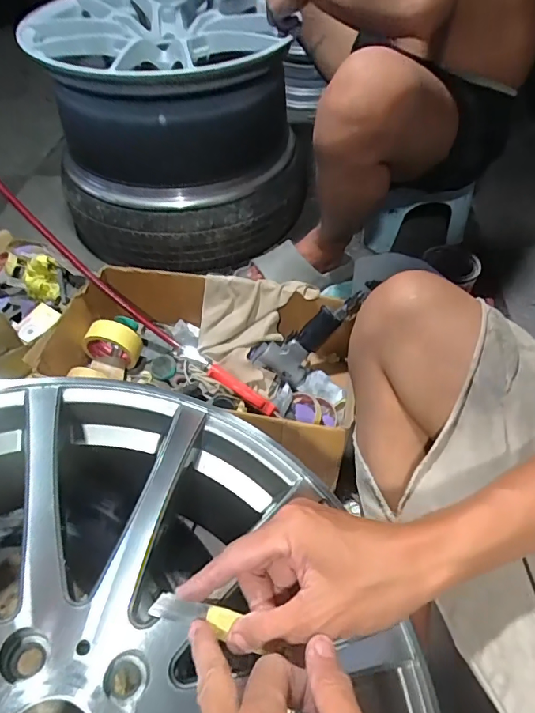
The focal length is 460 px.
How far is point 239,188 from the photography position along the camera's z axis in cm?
94.8

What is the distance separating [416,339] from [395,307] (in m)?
0.033

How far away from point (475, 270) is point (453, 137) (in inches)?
10.03

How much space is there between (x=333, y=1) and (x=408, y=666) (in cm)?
83.6

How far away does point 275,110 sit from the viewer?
92.6cm

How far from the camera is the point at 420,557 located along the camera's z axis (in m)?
0.268

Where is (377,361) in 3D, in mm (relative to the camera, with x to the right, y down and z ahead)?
(102, 5, 429)

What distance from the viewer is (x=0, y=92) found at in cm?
159.9

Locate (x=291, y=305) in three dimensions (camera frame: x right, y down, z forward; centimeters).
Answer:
(4.3, -9.0, 80.6)

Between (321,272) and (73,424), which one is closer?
(73,424)

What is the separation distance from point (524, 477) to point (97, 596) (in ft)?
0.975

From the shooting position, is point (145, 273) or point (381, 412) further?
point (145, 273)

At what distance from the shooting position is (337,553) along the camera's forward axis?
0.273 m

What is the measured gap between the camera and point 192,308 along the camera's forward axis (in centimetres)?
87.8

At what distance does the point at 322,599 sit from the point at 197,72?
776 mm

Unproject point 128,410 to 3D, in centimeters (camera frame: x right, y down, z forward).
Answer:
(-12.1, 4.7, 40.4)

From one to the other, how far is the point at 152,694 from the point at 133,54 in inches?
38.17

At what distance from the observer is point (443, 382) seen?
401mm

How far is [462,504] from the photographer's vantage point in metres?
0.289

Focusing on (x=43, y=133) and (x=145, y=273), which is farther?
(x=43, y=133)

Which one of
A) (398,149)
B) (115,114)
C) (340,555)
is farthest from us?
(115,114)

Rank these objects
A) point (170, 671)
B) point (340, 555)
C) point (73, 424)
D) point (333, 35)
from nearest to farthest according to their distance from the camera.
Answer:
point (340, 555) < point (170, 671) < point (73, 424) < point (333, 35)

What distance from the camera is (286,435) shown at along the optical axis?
62.9cm
